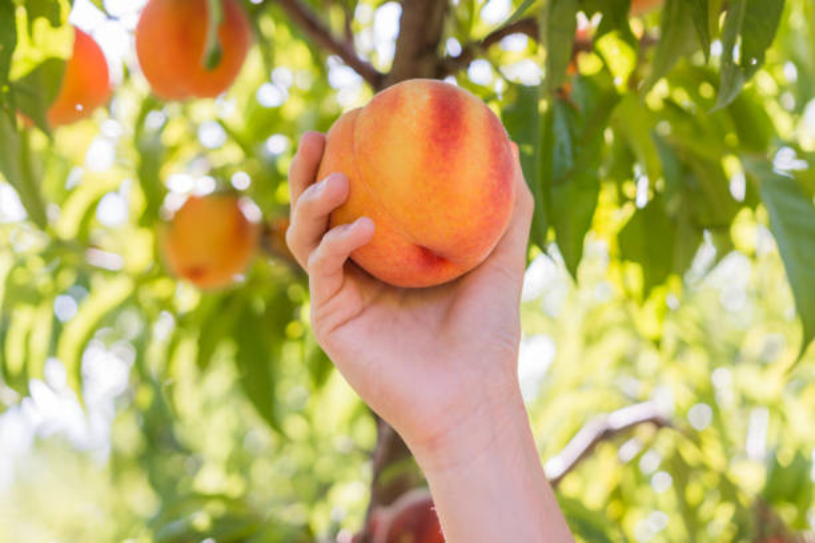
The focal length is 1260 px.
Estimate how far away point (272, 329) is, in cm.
89.3
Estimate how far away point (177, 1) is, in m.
0.717
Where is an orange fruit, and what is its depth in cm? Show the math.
Location: (209, 241)
Edge pixels: (173, 273), (243, 212)
Span in pixels = √((243 − 173)² + (273 − 212)²) = 93 px
Physical span ≈ 6.2 cm
Depth = focal length × physical span ÷ span in pixels = 1260 × 6.2 ÷ 93 = 84.0 cm
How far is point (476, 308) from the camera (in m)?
0.566
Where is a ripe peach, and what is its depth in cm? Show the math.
Location: (422, 181)
Edge pixels: (406, 83), (441, 282)
Span in pixels = √((441 − 406)² + (282 − 83)²) = 202 px
Physical span ≈ 8.4 cm
Depth = focal length × physical span ÷ span in pixels = 1260 × 8.4 ÷ 202 = 52.4 cm
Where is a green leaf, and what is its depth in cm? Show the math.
Location: (575, 161)
Edge pixels: (573, 276), (586, 79)
Span in pixels = √((586 − 573)² + (276 − 79)²) = 197 px
Physical span ≈ 9.4 cm
Depth = focal length × physical span ÷ span in pixels = 1260 × 9.4 ÷ 197 = 60.1 cm
